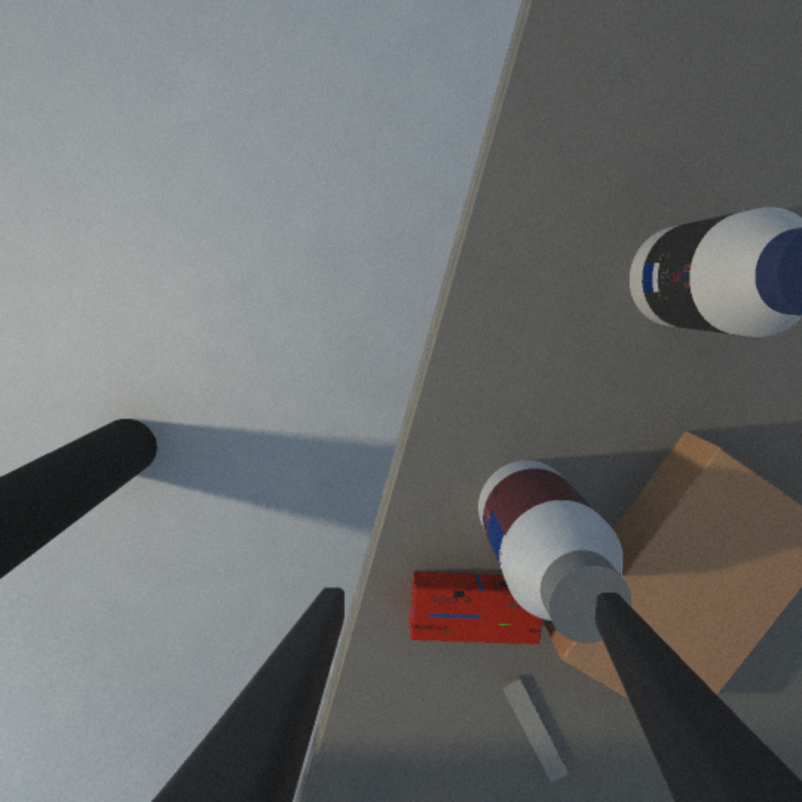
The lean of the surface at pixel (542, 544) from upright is 30°.
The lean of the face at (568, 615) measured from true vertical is 90°.
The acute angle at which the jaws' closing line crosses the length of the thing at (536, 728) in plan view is 64°.
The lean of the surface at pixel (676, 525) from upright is 90°.
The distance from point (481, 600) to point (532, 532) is 3.2 inches.
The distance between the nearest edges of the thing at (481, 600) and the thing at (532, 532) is 0.6 inches.
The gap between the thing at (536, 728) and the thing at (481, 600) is 1.2 inches.
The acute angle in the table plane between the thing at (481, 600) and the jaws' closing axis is 4°.
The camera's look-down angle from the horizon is 79°.
